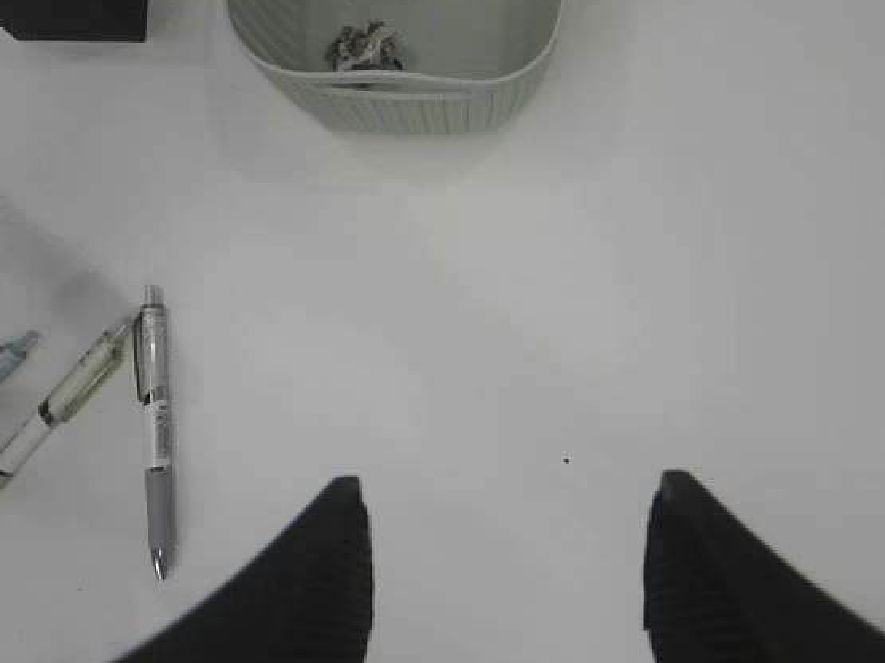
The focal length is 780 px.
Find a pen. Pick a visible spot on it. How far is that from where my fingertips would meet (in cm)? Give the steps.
Where the fingertips would meet: at (506, 495), depth ≈ 12.1 cm
Pen: at (150, 325), depth ≈ 40.8 cm
Forward = object depth − fingertip depth = 40.8 − 12.1 = 28.7 cm
Right of the fingertips ≈ -18.7 cm
Down from the fingertips ≈ -2.8 cm
Distance = √(forward² + right² + down²) = √(28.7² + (-18.7)² + (-2.8)²) = 34.4 cm
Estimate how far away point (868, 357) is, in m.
0.420
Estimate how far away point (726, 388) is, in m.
0.417
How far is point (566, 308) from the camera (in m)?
0.422
